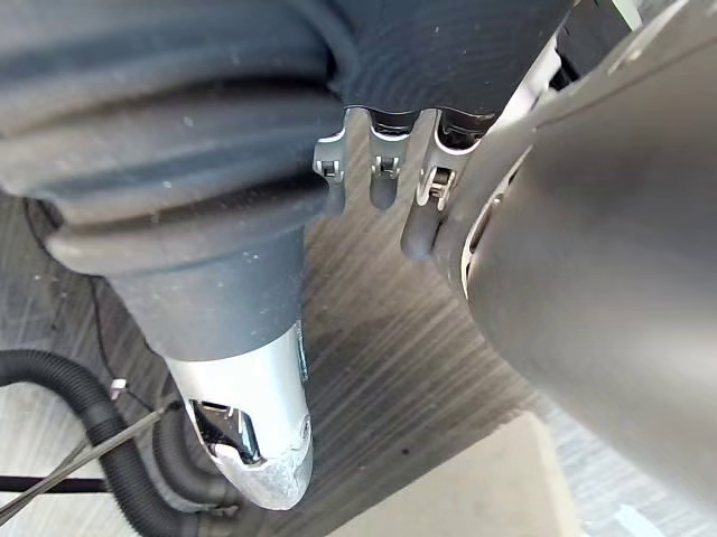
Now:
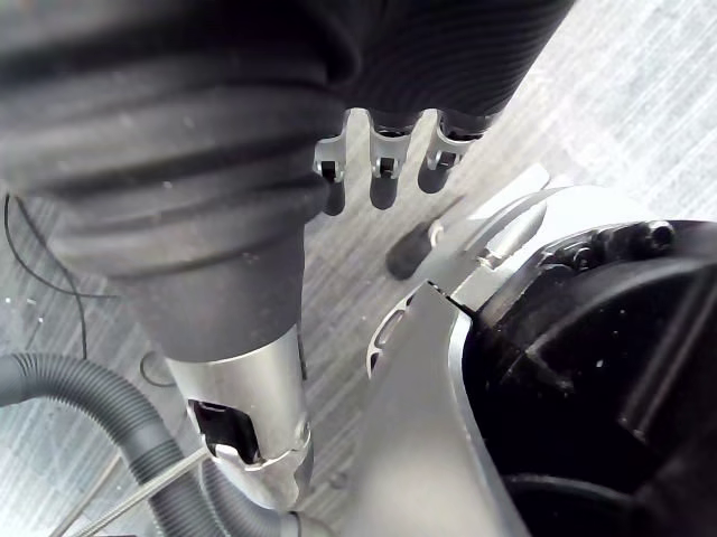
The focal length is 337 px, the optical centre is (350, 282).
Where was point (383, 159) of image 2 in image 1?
on the gripper
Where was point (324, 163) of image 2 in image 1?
on the gripper
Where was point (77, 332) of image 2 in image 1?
[92, 311]
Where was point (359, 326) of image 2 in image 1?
[320, 313]
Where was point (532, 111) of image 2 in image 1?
hidden
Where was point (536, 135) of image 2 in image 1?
hidden
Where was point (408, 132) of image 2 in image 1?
on the gripper
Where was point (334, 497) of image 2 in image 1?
hidden
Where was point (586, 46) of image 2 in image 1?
hidden
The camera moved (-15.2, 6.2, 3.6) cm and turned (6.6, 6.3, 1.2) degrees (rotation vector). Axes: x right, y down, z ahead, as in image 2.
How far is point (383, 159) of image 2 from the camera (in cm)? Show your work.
Match in image 1: it moves with the camera, so can't triangulate
Estimated depth ≈ 17.6 cm
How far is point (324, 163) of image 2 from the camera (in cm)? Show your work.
Match in image 1: it moves with the camera, so can't triangulate
Estimated depth ≈ 16.2 cm
